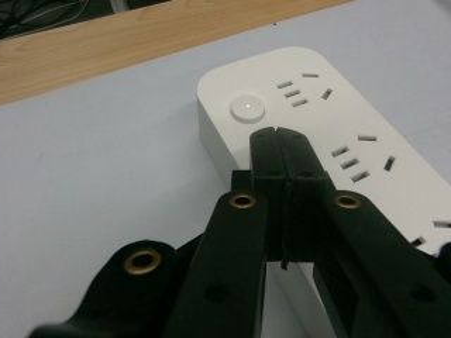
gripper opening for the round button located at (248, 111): 14 millimeters
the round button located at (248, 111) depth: 132 millimeters
